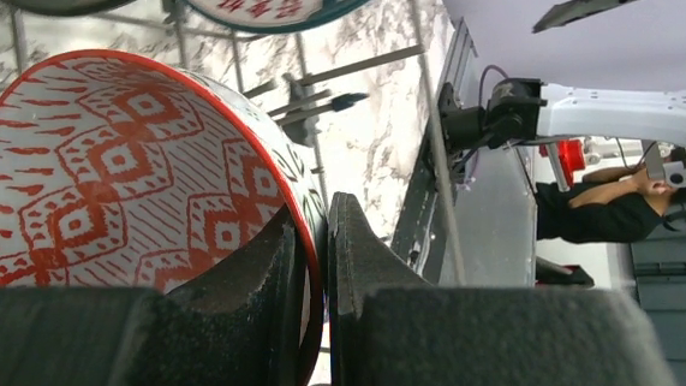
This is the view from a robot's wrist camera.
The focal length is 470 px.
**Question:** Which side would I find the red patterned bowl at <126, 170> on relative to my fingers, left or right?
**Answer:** left

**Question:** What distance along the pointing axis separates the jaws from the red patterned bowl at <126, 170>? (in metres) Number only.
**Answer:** 0.022

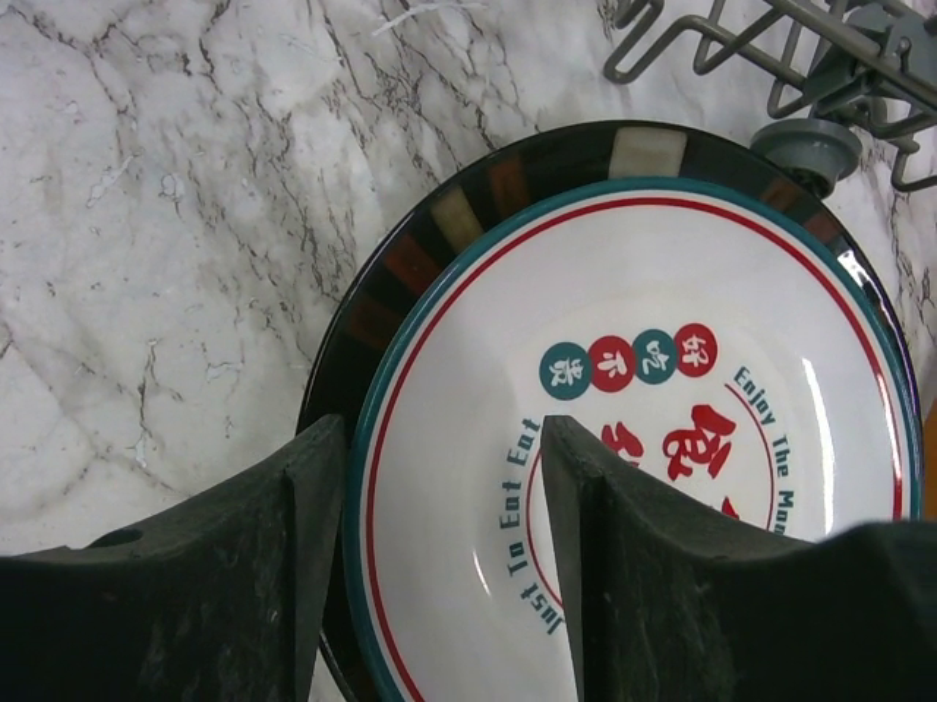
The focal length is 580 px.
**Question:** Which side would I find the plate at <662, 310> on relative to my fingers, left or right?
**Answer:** right

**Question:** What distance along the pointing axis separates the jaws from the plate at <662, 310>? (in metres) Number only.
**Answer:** 0.046

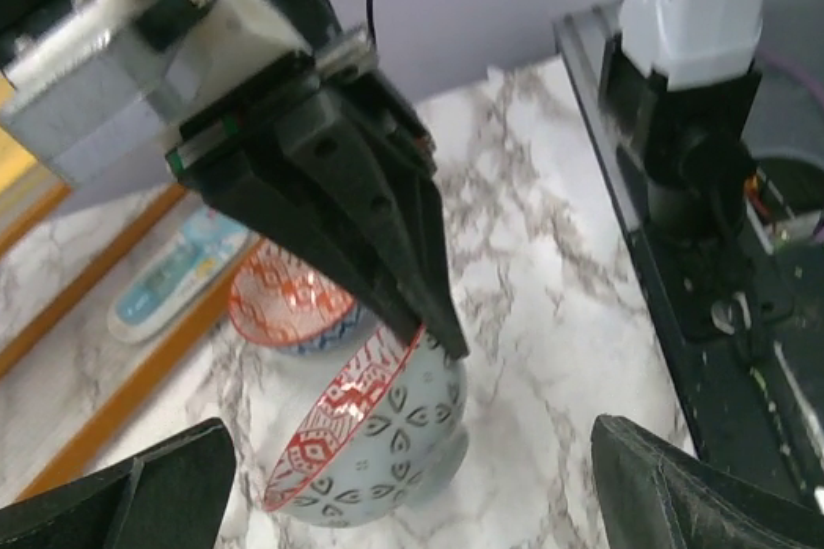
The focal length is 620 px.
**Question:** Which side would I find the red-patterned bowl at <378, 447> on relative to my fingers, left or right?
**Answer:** left

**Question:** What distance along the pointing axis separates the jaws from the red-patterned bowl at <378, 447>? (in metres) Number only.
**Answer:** 0.044

